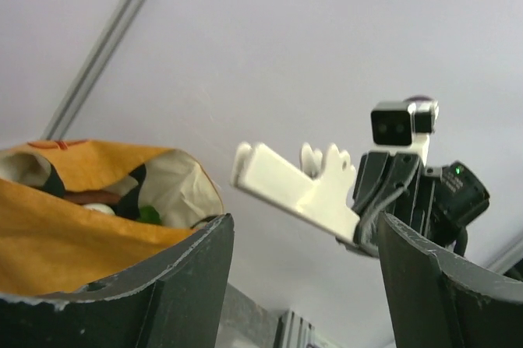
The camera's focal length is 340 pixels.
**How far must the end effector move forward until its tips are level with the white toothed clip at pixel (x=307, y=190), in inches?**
0.9 in

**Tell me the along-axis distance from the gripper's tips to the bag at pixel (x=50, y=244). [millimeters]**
112 mm

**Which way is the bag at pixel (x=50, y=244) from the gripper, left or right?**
Left

